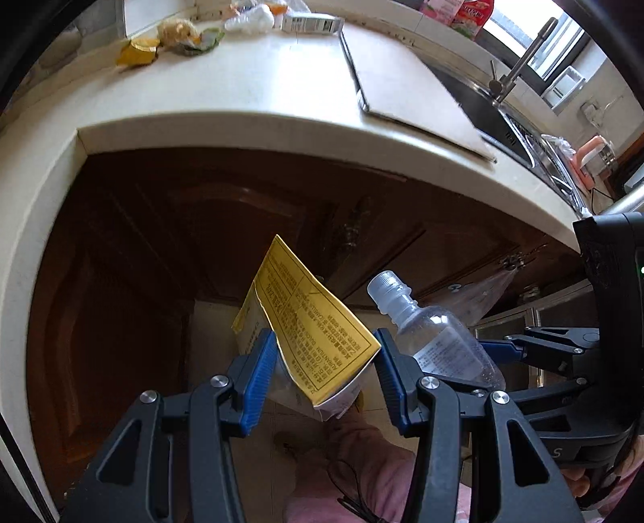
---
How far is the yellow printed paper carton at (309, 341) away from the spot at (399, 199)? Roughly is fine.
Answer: 20cm
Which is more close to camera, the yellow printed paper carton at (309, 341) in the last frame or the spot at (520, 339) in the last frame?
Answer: The yellow printed paper carton at (309, 341) in the last frame
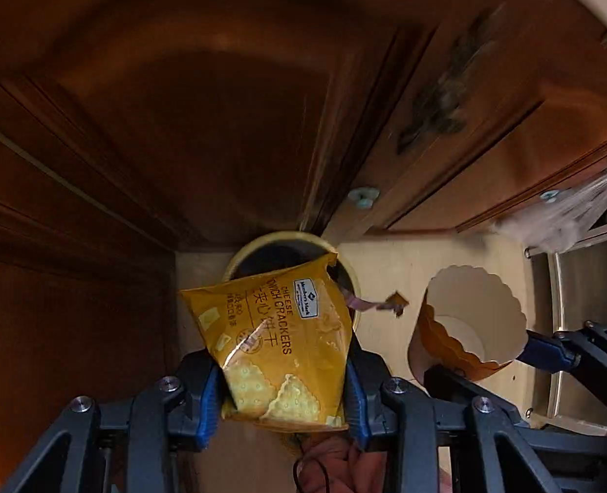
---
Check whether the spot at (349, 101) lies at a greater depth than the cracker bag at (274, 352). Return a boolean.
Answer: True
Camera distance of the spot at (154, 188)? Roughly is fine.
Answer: 30cm
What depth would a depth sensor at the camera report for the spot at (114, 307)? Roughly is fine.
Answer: 36cm
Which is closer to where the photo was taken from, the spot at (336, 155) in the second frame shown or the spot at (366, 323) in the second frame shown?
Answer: The spot at (336, 155) in the second frame shown
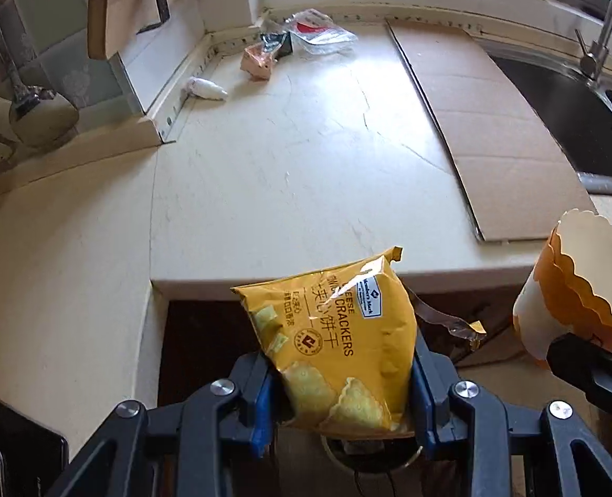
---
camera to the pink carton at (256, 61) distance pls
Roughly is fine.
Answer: 39cm
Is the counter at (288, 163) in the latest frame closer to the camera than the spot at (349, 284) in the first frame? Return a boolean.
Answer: True
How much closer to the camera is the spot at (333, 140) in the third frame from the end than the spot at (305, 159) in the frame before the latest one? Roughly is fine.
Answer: 8cm
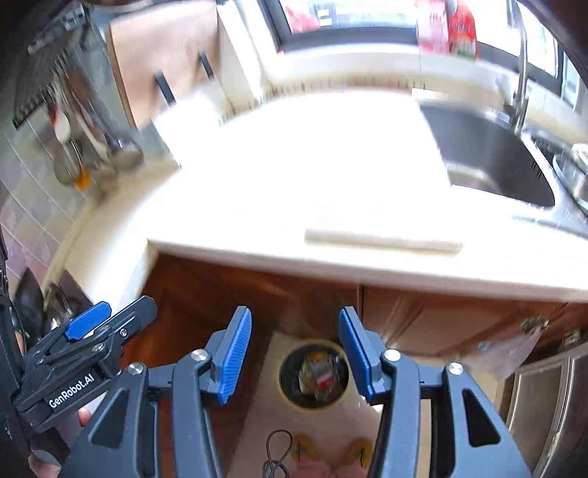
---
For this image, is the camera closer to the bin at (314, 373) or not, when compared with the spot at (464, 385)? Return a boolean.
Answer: False
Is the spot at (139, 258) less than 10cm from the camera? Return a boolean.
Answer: False
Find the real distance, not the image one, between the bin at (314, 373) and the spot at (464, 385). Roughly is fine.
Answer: 83cm
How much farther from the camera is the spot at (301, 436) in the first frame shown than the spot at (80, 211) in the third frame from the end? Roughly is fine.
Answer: 43cm
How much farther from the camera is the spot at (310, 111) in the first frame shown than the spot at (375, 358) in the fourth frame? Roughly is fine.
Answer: 9cm
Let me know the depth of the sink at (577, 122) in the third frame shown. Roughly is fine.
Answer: 50cm
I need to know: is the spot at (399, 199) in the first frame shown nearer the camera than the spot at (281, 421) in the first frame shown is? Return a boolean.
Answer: True
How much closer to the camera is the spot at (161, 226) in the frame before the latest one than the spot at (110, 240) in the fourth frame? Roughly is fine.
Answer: 11cm
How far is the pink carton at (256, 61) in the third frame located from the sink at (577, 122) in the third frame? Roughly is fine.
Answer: 68cm
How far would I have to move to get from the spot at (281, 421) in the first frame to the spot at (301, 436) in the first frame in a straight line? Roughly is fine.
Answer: 9cm
